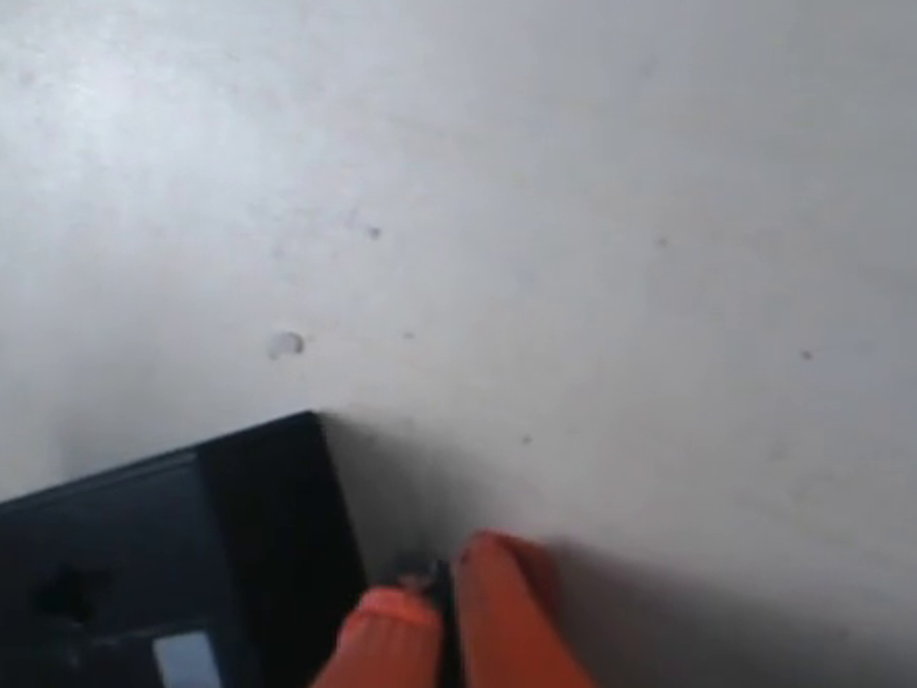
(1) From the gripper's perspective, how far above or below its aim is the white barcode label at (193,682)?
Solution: Looks like 0.3 cm down.
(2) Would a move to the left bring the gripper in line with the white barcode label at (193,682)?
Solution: Yes
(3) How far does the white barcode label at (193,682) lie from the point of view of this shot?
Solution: Maybe 11.5 cm.
